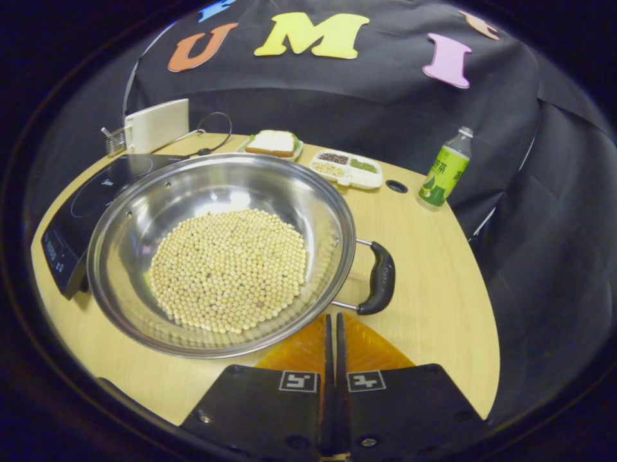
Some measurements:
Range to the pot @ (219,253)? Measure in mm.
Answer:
204
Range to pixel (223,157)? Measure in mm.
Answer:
237
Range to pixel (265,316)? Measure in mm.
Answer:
158
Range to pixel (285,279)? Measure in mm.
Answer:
189
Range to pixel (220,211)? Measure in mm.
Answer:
247
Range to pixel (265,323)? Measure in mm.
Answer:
152
